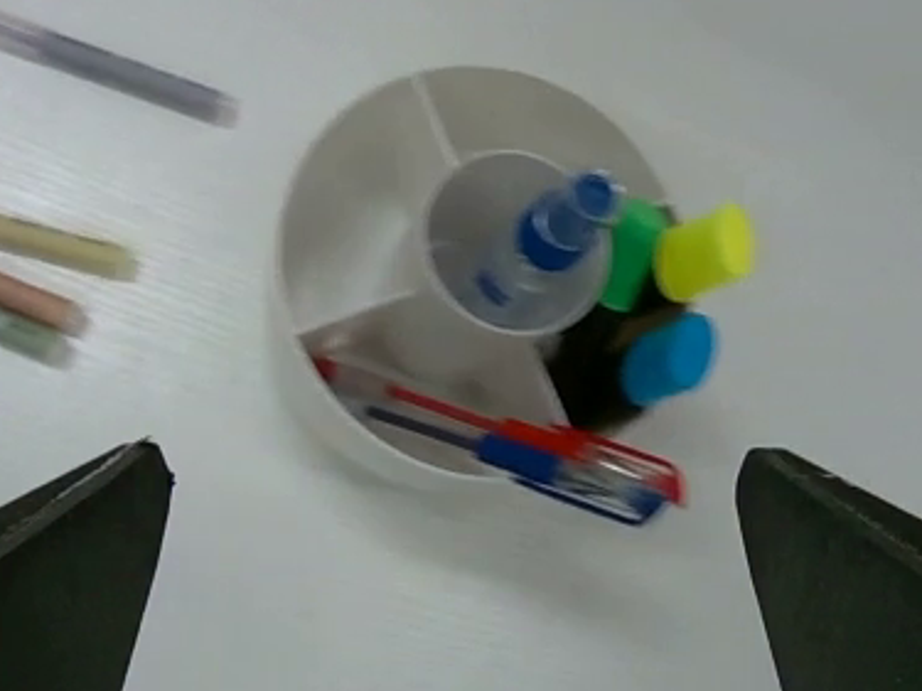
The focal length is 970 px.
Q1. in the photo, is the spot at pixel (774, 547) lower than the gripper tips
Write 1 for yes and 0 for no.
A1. 1

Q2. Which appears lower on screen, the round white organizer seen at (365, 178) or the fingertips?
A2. The fingertips

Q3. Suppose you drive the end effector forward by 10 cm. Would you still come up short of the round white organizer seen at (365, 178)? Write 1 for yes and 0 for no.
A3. 1

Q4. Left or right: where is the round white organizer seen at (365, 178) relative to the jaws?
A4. Left

